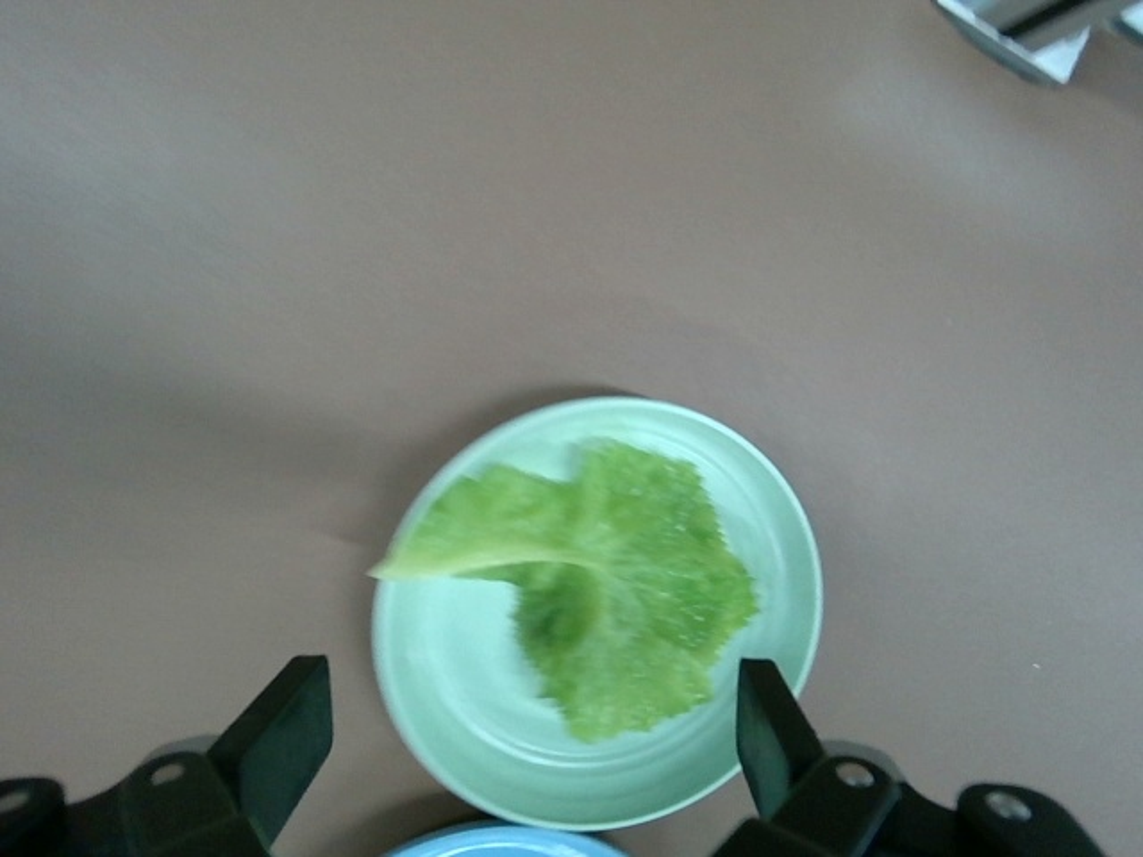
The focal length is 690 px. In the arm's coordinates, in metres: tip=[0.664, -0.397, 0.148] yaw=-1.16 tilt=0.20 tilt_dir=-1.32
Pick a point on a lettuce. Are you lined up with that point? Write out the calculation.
Lettuce: pixel (629, 579)
Where the gripper would land: (494, 555)
Offset right in the image ≈ 0.060 m
Offset up in the image ≈ -0.017 m
Image right, in the arm's axes = (cos(yaw), sin(yaw)) = (cos(-1.16), sin(-1.16)) = (0.399, -0.917)
Image up, in the arm's axes = (-sin(yaw), cos(yaw)) = (0.917, 0.399)
Move = offset right · image right + offset up · image up = 0.060 · (0.399, -0.917) + (-0.017) · (0.917, 0.399) = (0.008, -0.062) m
Target = tip + move = (0.664, -0.397) + (0.008, -0.062) = (0.672, -0.459) m
Distance to move = √(0.008² + (-0.062)²) = 0.063 m
Lined up (within 0.02 m)? 0.063 ≥ 0.02, so no
